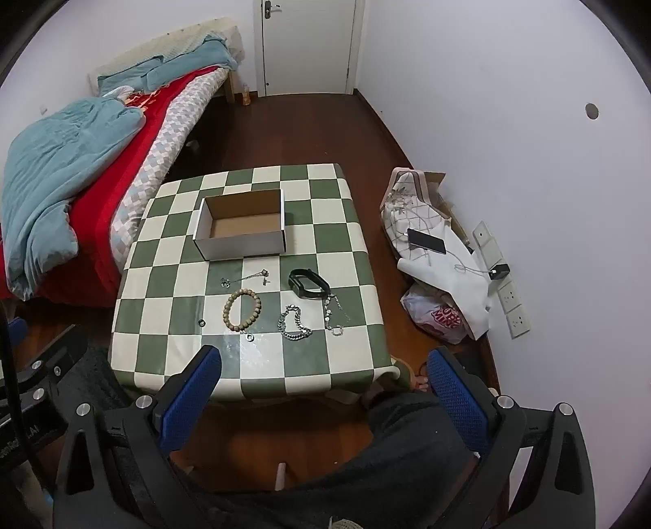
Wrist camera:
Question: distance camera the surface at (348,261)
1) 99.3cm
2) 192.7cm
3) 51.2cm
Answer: 3) 51.2cm

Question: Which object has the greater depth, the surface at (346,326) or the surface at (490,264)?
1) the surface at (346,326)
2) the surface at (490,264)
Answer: 2) the surface at (490,264)

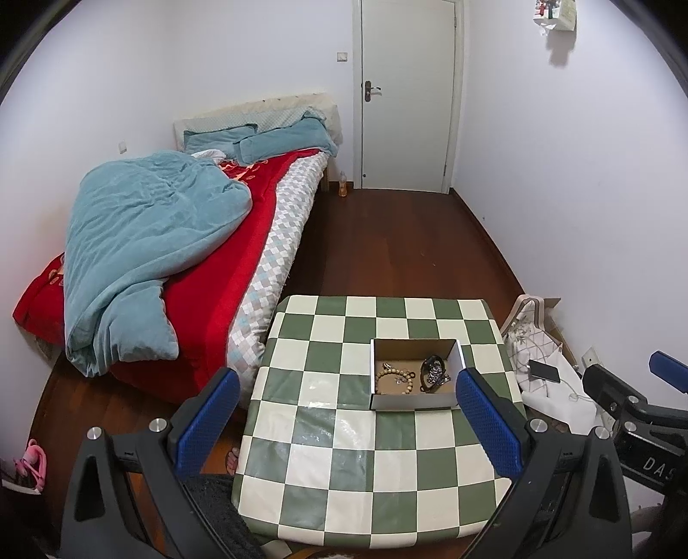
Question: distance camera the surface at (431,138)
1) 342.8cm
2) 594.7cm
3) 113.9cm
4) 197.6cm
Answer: 4) 197.6cm

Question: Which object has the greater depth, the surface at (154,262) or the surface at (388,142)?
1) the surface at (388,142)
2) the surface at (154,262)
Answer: 1) the surface at (388,142)

